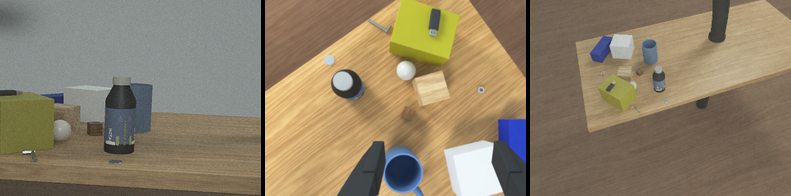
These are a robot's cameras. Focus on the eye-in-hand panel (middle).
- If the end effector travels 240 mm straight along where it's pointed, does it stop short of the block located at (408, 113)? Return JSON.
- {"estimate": true}
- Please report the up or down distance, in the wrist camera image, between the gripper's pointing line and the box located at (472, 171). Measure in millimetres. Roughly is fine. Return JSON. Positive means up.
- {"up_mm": -201}
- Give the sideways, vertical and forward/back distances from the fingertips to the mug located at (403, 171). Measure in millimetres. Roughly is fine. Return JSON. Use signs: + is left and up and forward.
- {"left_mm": 52, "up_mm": -238, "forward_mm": 275}
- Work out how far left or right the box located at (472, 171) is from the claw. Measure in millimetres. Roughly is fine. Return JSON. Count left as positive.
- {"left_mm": -84}
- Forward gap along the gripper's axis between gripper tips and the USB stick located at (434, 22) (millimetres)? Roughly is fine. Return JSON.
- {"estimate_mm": 329}
